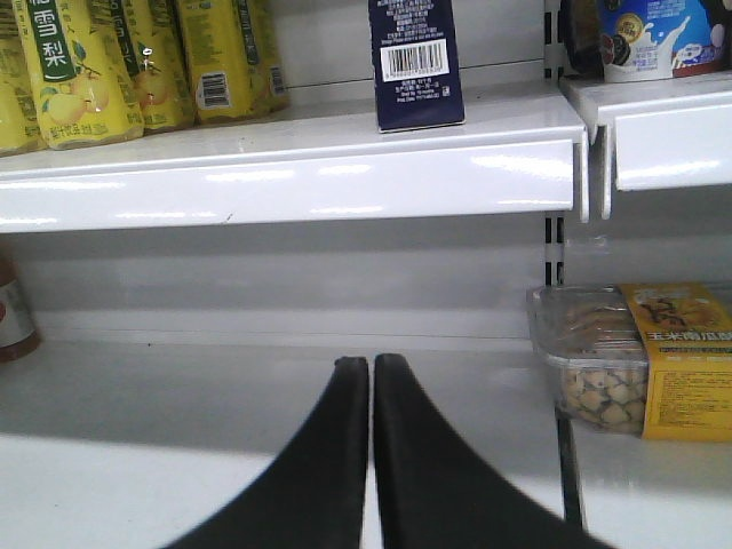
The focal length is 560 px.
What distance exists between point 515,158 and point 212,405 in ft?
1.63

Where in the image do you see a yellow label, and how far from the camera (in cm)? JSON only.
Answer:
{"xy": [689, 389], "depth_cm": 43.8}

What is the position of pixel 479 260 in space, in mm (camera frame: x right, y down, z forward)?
(123, 4, 616)

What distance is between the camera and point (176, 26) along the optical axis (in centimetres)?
47.9

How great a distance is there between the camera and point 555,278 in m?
0.60

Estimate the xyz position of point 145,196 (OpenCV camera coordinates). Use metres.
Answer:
(-0.110, -0.030, 0.284)

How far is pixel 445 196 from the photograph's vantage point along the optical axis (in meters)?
0.24

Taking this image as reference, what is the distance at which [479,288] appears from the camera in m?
0.63

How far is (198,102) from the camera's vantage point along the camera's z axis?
1.634ft

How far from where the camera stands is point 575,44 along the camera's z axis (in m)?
0.45

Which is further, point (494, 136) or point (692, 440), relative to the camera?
point (692, 440)

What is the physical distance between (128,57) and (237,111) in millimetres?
94

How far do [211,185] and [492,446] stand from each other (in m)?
0.36

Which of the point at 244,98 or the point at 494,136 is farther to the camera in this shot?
the point at 244,98

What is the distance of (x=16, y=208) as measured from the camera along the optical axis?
308 mm

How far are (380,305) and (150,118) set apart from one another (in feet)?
1.09

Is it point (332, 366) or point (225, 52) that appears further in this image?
point (332, 366)

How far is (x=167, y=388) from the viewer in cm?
67.1
